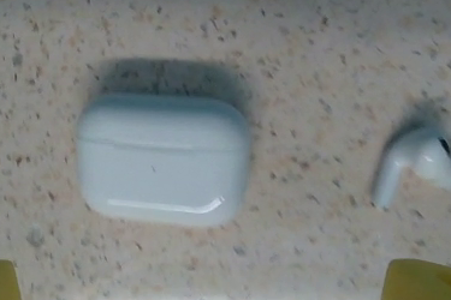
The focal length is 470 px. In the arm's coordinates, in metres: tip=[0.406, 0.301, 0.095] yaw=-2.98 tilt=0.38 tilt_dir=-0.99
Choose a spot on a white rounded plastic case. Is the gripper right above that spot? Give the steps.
White rounded plastic case: at (162, 159)
Spot straight below the gripper: (229, 194)
Gap right in the picture ~ -0.021 m
Gap up in the picture ~ 0.012 m
Picture right, in the arm's axes = (cos(yaw), sin(yaw)) = (cos(-2.98), sin(-2.98)) = (-0.987, -0.161)
Picture up, in the arm's axes = (-sin(yaw), cos(yaw)) = (0.161, -0.987)
Move = gap right * picture right + gap up * picture up = -0.021 * (-0.987, -0.161) + 0.012 * (0.161, -0.987) = (0.023, -0.008) m
Target = tip + move = (0.406, 0.301) + (0.023, -0.008) = (0.429, 0.293) m
Length of the move = sqrt(0.023**2 + (-0.008)**2) = 0.024 m
Lined up (within 0.02 m)? 0.024 >= 0.02, so no
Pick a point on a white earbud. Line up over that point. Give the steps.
White earbud: at (422, 149)
Spot straight below the gripper: (229, 194)
Gap right in the picture ~ 0.060 m
Gap up in the picture ~ 0.015 m
Picture right, in the arm's axes = (cos(yaw), sin(yaw)) = (cos(-2.98), sin(-2.98)) = (-0.987, -0.161)
Picture up, in the arm's axes = (-sin(yaw), cos(yaw)) = (0.161, -0.987)
Move = gap right * picture right + gap up * picture up = 0.060 * (-0.987, -0.161) + 0.015 * (0.161, -0.987) = (-0.057, -0.024) m
Target = tip + move = (0.406, 0.301) + (-0.057, -0.024) = (0.349, 0.277) m
Length of the move = sqrt((-0.057)**2 + (-0.024)**2) = 0.062 m
Lined up before moving (within 0.02 m)? 0.062 >= 0.02, so no
